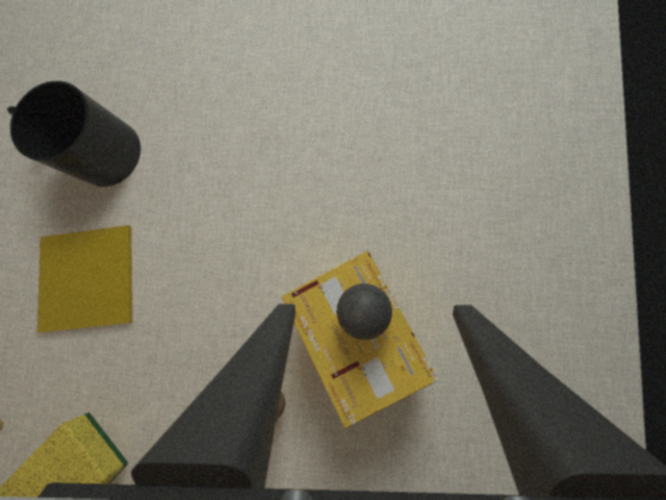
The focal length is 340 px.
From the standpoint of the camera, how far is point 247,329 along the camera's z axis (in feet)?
1.17

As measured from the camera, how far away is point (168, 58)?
414 millimetres

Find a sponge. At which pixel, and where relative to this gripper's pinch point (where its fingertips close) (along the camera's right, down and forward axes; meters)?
(68, 459), offset (-0.266, 0.180, 0.209)

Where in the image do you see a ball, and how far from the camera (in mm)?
(364, 311), 222 mm

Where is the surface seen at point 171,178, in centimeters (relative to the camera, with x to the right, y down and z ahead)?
(-18.7, -8.2, 39.0)

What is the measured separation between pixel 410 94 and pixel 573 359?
12.42 inches

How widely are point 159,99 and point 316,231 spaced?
0.25 metres

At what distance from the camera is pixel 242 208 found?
37.6 cm

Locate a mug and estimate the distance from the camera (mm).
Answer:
(61, 124), 379 mm

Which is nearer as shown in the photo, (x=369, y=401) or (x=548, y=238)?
(x=369, y=401)

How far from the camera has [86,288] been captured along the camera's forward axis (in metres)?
0.38

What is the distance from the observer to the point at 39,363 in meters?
0.37

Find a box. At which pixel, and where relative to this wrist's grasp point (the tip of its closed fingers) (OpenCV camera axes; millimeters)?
(350,360), offset (-1, 64, 144)

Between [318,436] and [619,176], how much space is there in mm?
397

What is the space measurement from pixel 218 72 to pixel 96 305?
30.1 centimetres

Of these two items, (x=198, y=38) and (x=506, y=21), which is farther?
(x=198, y=38)

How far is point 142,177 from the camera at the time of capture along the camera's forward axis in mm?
394

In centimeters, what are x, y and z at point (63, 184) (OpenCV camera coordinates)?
(-32.1, -7.8, 40.4)

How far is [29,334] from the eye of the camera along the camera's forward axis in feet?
1.25

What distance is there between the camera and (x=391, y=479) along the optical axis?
32.1cm

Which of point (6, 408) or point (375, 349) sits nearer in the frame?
point (375, 349)

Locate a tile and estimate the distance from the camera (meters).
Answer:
[85, 279], 0.377 meters
